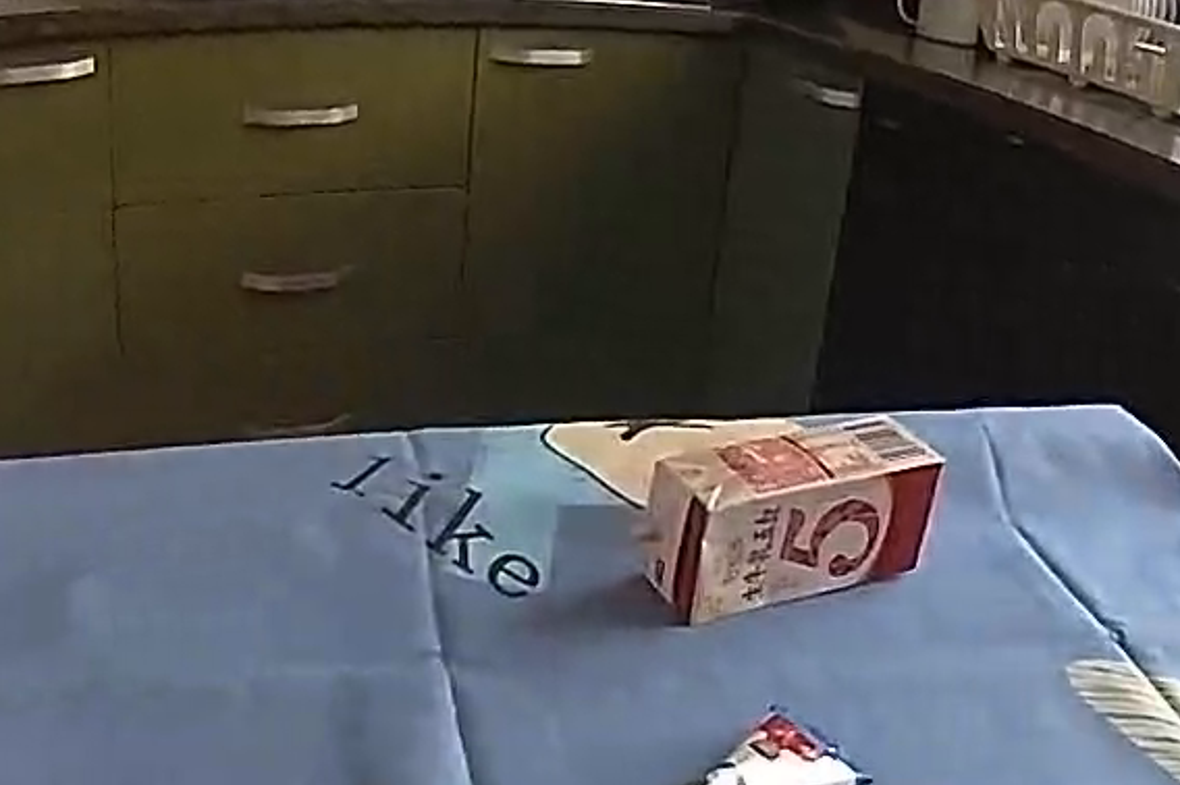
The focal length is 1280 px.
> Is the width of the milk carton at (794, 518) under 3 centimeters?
No
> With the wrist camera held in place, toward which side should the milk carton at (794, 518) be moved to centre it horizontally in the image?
Left
